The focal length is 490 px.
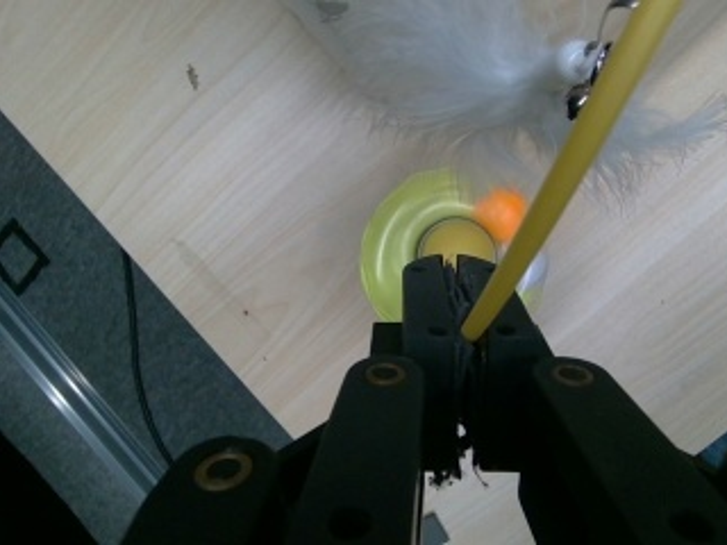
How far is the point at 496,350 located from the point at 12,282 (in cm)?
126.2

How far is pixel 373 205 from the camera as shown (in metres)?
0.306

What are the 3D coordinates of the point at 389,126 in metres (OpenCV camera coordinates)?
(0.016, -0.089, 0.299)

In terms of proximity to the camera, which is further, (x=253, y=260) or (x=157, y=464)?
(x=157, y=464)

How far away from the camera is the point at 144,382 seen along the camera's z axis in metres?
1.060

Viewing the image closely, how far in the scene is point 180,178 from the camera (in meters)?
0.328

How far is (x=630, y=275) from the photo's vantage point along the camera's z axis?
11.06 inches

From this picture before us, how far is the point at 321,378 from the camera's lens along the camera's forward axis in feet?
1.062

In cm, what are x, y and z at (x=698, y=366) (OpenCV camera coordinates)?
(20.1, 5.7, 27.8)

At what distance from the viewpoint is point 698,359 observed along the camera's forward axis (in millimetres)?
278

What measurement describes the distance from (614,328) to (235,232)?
0.244 metres

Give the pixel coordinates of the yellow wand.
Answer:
[560,175]

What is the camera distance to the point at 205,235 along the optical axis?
1.077 ft

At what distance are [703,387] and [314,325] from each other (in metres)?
0.242

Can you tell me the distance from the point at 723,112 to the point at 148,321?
1.025m

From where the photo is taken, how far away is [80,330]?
3.528ft

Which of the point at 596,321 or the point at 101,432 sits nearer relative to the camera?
the point at 596,321
